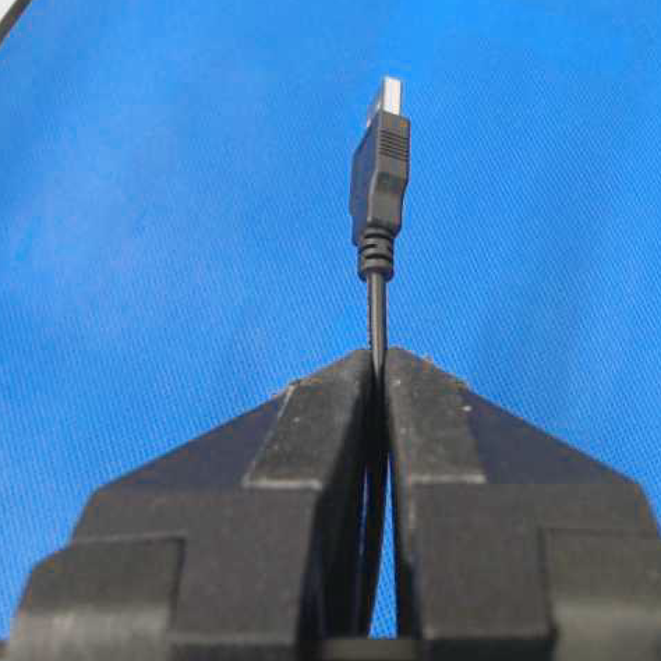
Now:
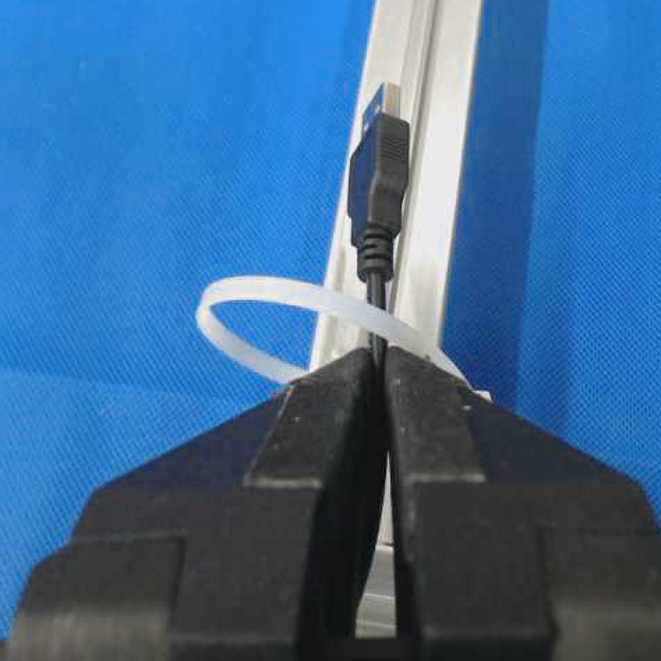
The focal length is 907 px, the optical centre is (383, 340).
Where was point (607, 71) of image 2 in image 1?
out of view
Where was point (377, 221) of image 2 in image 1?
moved
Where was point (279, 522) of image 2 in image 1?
on the gripper
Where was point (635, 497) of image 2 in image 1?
on the gripper
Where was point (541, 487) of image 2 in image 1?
on the gripper
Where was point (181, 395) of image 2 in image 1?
out of view
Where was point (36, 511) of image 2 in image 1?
out of view
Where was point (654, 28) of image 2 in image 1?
out of view
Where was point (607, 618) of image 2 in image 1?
on the gripper
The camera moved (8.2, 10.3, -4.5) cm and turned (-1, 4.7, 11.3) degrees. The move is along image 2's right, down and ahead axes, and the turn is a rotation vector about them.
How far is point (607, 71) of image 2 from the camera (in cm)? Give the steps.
Match in image 1: out of view, so can't triangulate
Depth by eye: about 28.3 cm
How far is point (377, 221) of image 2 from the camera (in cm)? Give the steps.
Match in image 1: it moved, so can't triangulate
Depth by eye: about 16.6 cm
